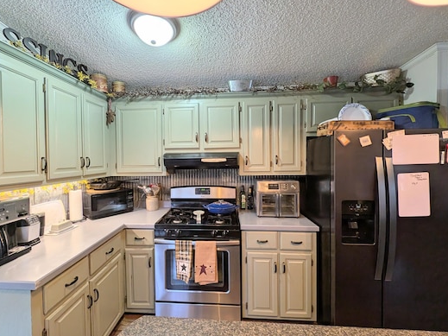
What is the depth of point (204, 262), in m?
1.958
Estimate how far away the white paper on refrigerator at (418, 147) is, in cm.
159.6
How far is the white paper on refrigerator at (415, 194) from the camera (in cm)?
159.5
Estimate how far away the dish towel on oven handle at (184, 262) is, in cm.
197.4
